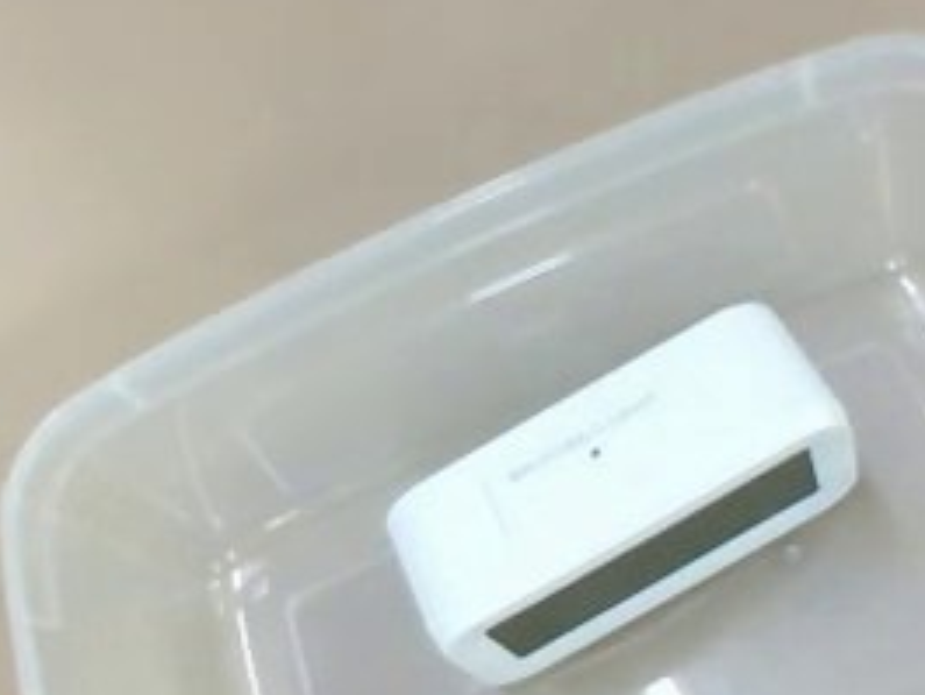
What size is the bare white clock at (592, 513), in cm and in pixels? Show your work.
Real size ≈ 13.1 cm
Opposite edges: (419, 612), (822, 382)
Size in the image = sqrt((822 - 419)^2 + (612 - 382)^2) = 464 px
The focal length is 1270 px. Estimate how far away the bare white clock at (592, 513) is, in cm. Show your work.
Distance = focal length * real size / size in the image = 1270 * 13.1 / 464 = 35.9 cm
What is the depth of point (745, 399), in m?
0.354
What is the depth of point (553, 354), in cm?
42.5
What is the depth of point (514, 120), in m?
0.494
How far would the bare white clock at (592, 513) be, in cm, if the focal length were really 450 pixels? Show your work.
Distance = focal length * real size / size in the image = 450 * 13.1 / 464 = 12.7 cm
